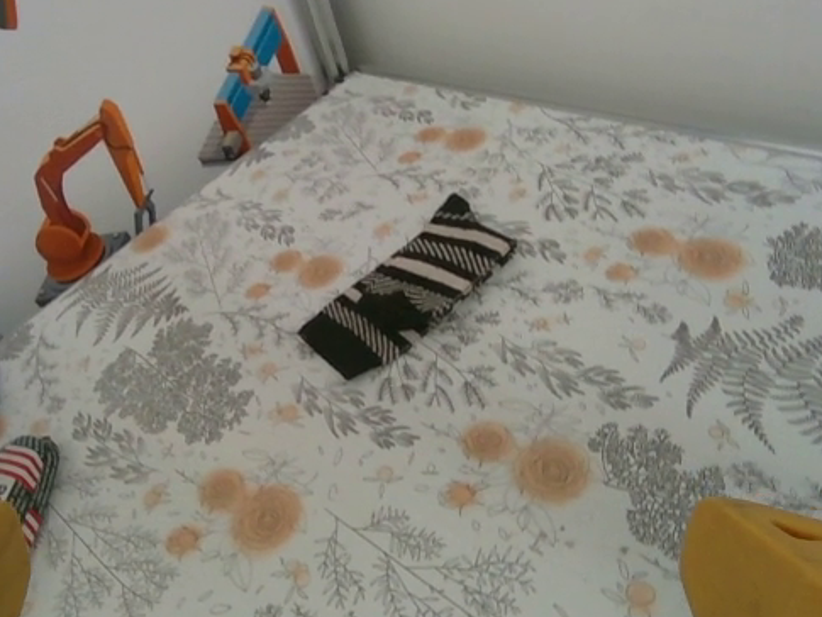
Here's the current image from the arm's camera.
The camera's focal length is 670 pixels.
Question: Relative to the white fern-and-flower printed cloth @ <272, 529>, is steering to the right a move toward or away from it?
Answer: Away from

Question: Suppose the flag-print sock @ <19, 472> is slid to the left in the camera's view while the gripper stays still. Relative to the gripper, is the flag-print sock @ <19, 472> moving toward it or away from it?
Answer: Away from it

Question: Suppose someone nudged the flag-print sock @ <19, 472> closer to the gripper. In the camera's view, would it shift right or left?
Answer: Right

